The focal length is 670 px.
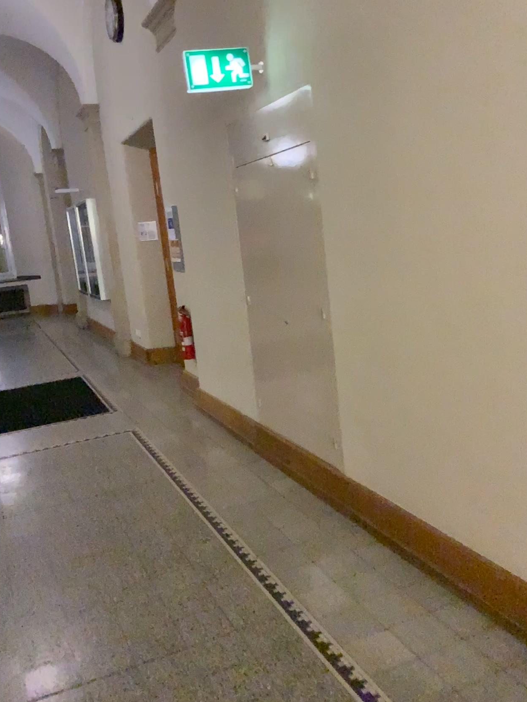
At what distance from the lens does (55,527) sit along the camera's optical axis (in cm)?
379

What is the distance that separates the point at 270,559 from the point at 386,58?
7.41 ft

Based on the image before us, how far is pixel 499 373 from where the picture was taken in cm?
234

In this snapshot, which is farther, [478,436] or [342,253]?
[342,253]

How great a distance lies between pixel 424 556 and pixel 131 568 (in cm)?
138

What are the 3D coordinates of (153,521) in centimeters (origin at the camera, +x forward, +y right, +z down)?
(375, -61, 95)

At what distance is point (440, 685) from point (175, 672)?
931 mm

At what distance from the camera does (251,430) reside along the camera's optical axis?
4744 mm

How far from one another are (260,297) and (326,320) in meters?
0.88

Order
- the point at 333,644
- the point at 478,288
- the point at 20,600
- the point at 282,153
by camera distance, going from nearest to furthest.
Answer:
the point at 478,288, the point at 333,644, the point at 20,600, the point at 282,153

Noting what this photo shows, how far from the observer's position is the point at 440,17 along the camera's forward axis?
2.29 meters

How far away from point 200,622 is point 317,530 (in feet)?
2.93

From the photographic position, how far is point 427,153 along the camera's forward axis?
8.14 feet

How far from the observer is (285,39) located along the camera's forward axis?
3365mm

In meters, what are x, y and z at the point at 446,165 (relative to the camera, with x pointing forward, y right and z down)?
(2.40, 0.66, -0.67)

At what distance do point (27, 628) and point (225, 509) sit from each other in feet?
4.22

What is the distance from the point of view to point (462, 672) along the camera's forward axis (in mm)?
2283

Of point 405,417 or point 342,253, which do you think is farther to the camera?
point 342,253

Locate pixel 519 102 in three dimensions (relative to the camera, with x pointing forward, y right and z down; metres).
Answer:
(2.03, 0.78, -0.76)

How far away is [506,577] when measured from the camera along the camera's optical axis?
2461 mm

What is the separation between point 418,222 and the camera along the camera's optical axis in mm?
2621

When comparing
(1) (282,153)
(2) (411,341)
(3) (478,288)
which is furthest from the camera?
(1) (282,153)

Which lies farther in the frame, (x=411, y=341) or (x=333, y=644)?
(x=411, y=341)
